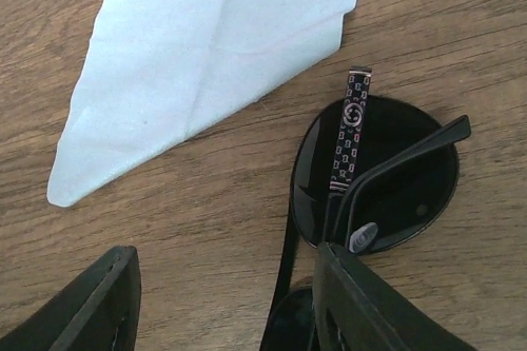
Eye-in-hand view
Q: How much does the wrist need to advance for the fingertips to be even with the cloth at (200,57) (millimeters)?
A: 119 mm
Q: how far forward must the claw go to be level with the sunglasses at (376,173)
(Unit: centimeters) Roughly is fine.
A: 4 cm
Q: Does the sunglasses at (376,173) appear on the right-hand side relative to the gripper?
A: Yes
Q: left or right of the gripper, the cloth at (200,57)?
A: Left
